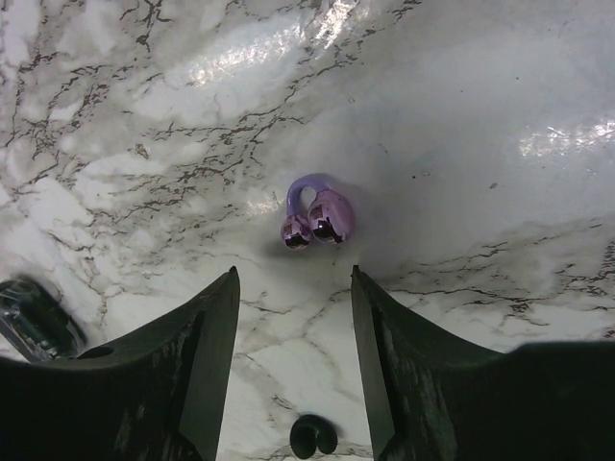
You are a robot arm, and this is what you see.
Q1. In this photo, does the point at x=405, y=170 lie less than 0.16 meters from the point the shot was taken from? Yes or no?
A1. yes

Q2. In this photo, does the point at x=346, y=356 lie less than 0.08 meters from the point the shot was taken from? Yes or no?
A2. no

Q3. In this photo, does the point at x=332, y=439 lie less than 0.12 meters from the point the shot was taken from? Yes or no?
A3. no

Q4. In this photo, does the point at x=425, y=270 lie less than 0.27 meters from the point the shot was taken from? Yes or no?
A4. yes

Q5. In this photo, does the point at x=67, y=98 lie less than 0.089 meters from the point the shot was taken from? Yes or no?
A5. no

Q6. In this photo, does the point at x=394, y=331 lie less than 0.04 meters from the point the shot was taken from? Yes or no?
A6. no

